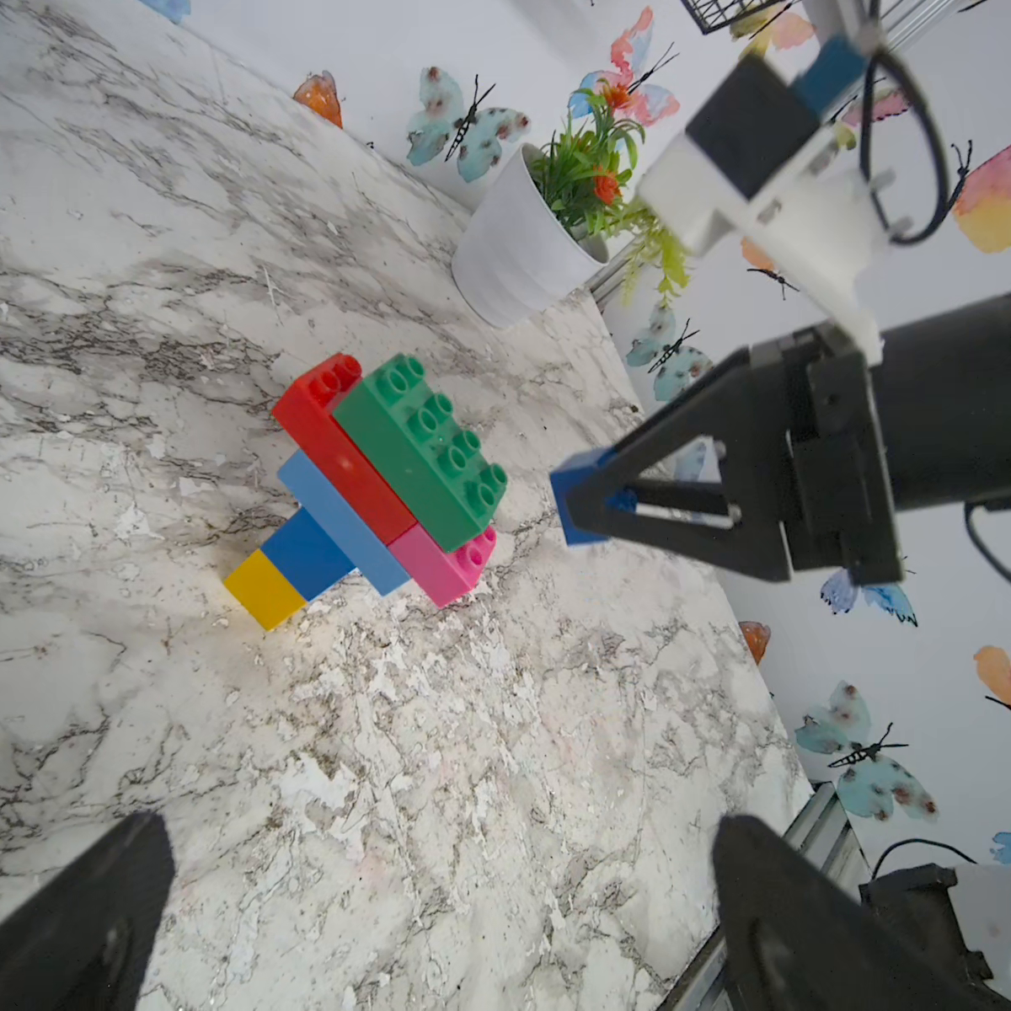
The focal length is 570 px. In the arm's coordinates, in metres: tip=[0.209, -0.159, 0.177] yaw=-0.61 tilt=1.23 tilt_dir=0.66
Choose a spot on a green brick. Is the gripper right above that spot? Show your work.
Green brick: pixel (393, 415)
Going straight down, the gripper lands at: (120, 908)
Gap right in the image ≈ 0.006 m
Gap up in the image ≈ 0.122 m
Image right, in the arm's axes = (cos(yaw), sin(yaw)) = (cos(-0.61), sin(-0.61)) = (0.820, -0.573)
Image up, in the arm's axes = (-sin(yaw), cos(yaw)) = (0.573, 0.820)
Move = gap right × image right + gap up × image up = 0.006 × (0.820, -0.573) + 0.122 × (0.573, 0.820) = (0.075, 0.097) m
Target = tip + move = (0.209, -0.159) + (0.075, 0.097) = (0.284, -0.062) m
Length of the move = √(0.075² + 0.097²) = 0.123 m
Lined up (within 0.02 m)? 0.123 ≥ 0.02, so no
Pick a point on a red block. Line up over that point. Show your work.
Red block: pixel (303, 412)
Going straight down, the gripper lands at: (120, 908)
Gap right in the image ≈ -0.014 m, ignoring height (the point only appears right of the landing spot because of the viewpoint)
Gap up in the image ≈ 0.130 m
Image right, in the arm's axes = (cos(yaw), sin(yaw)) = (cos(-0.61), sin(-0.61)) = (0.820, -0.573)
Image up, in the arm's axes = (-sin(yaw), cos(yaw)) = (0.573, 0.820)
Move = gap right × image right + gap up × image up = -0.014 × (0.820, -0.573) + 0.130 × (0.573, 0.820) = (0.063, 0.115) m
Target = tip + move = (0.209, -0.159) + (0.063, 0.115) = (0.272, -0.044) m
Length of the move = √(0.063² + 0.115²) = 0.131 m
Lined up to begin with (within 0.02 m)? 0.131 ≥ 0.02, so no
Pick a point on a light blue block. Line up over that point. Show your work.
Light blue block: pixel (303, 478)
Going straight down, the gripper lands at: (120, 908)
Gap right in the image ≈ 0.000 m
Gap up in the image ≈ 0.123 m
Image right, in the arm's axes = (cos(yaw), sin(yaw)) = (cos(-0.61), sin(-0.61)) = (0.820, -0.573)
Image up, in the arm's axes = (-sin(yaw), cos(yaw)) = (0.573, 0.820)
Move = gap right × image right + gap up × image up = 0.000 × (0.820, -0.573) + 0.123 × (0.573, 0.820) = (0.070, 0.101) m
Target = tip + move = (0.209, -0.159) + (0.070, 0.101) = (0.279, -0.058) m
Length of the move = √(0.070² + 0.101²) = 0.123 m
Lined up to begin with (within 0.02 m)? 0.123 ≥ 0.02, so no
